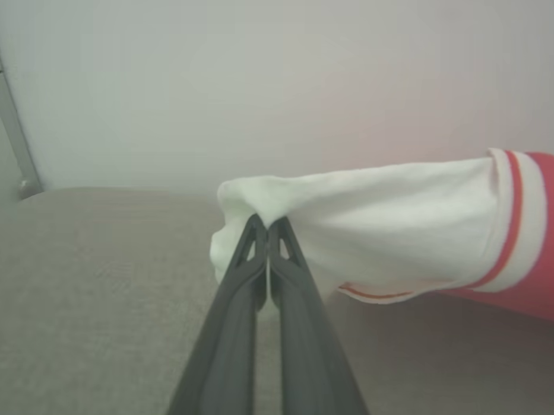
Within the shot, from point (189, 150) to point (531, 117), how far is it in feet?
1.74

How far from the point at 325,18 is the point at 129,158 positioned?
39.7 centimetres

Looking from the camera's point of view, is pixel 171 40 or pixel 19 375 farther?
pixel 171 40

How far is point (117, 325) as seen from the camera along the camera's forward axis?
0.22m

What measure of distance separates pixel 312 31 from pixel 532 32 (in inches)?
11.28

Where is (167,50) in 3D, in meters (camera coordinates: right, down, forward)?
(-0.161, -0.231, 0.421)

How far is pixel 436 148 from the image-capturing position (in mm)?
441

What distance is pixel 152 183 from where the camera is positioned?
54.4 centimetres

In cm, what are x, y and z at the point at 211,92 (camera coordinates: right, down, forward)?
(-10.2, -17.7, 44.5)

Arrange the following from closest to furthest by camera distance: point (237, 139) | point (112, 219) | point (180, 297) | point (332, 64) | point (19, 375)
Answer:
point (19, 375) < point (180, 297) < point (112, 219) < point (332, 64) < point (237, 139)

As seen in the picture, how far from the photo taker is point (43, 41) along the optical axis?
43.5 centimetres

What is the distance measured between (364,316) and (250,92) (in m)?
0.35

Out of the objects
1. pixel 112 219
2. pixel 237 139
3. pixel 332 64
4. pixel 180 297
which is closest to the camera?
pixel 180 297

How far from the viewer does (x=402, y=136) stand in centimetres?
43.9

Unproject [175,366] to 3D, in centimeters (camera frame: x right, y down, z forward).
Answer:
(-6.9, 10.9, 20.1)

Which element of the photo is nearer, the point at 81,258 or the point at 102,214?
the point at 81,258

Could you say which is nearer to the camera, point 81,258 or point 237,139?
point 81,258

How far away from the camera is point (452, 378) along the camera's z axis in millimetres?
215

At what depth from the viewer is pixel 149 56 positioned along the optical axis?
0.43 metres

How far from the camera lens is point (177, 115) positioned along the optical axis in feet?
1.54

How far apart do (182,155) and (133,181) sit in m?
0.12

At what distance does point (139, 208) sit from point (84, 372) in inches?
8.45

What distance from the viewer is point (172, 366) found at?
201mm
